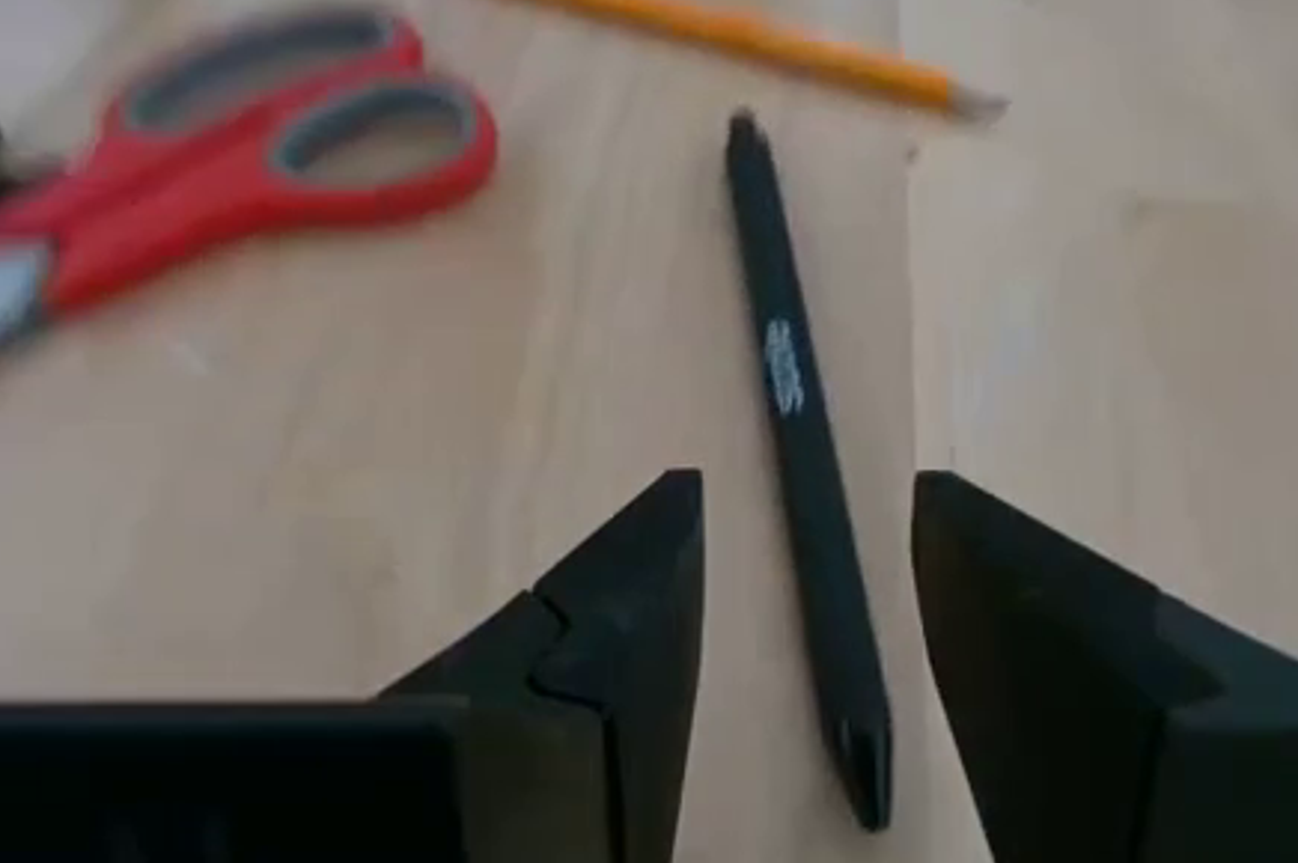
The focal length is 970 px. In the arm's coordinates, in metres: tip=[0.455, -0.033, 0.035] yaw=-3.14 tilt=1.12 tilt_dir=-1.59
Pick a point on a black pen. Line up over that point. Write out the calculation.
Black pen: at (838, 626)
Where the gripper would land: (772, 661)
Offset right in the picture ≈ 0.008 m
Offset up in the picture ≈ 0.003 m
Picture right, in the arm's axes = (cos(yaw), sin(yaw)) = (cos(-3.14), sin(-3.14)) = (-1.000, -0.002)
Picture up, in the arm's axes = (-sin(yaw), cos(yaw)) = (0.002, -1.000)
Move = offset right × picture right + offset up × picture up = 0.008 × (-1.000, -0.002) + 0.003 × (0.002, -1.000) = (-0.008, -0.003) m
Goal = tip + move = (0.455, -0.033) + (-0.008, -0.003) = (0.447, -0.036) m
Length of the move = √((-0.008)² + (-0.003)²) = 0.009 m
Lined up already (within 0.02 m)? 0.009 < 0.02, so yes
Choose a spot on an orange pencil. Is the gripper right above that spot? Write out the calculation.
Orange pencil: at (718, 28)
Where the gripper would land: (772, 661)
Offset right in the picture ≈ -0.009 m
Offset up in the picture ≈ 0.159 m
Picture right, in the arm's axes = (cos(yaw), sin(yaw)) = (cos(-3.14), sin(-3.14)) = (-1.000, -0.002)
Picture up, in the arm's axes = (-sin(yaw), cos(yaw)) = (0.002, -1.000)
Move = offset right × picture right + offset up × picture up = -0.009 × (-1.000, -0.002) + 0.159 × (0.002, -1.000) = (0.009, -0.159) m
Goal = tip + move = (0.455, -0.033) + (0.009, -0.159) = (0.464, -0.192) m
Length of the move = √(0.009² + (-0.159)²) = 0.159 m
Lined up (within 0.02 m)? 0.159 ≥ 0.02, so no
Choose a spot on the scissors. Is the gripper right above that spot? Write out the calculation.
Scissors: at (194, 171)
Where the gripper would land: (772, 661)
Offset right in the picture ≈ -0.110 m
Offset up in the picture ≈ 0.089 m
Picture right, in the arm's axes = (cos(yaw), sin(yaw)) = (cos(-3.14), sin(-3.14)) = (-1.000, -0.002)
Picture up, in the arm's axes = (-sin(yaw), cos(yaw)) = (0.002, -1.000)
Move = offset right × picture right + offset up × picture up = -0.110 × (-1.000, -0.002) + 0.089 × (0.002, -1.000) = (0.110, -0.089) m
Goal = tip + move = (0.455, -0.033) + (0.110, -0.089) = (0.565, -0.122) m
Length of the move = √(0.110² + (-0.089)²) = 0.141 m
Lined up (within 0.02 m)? 0.141 ≥ 0.02, so no
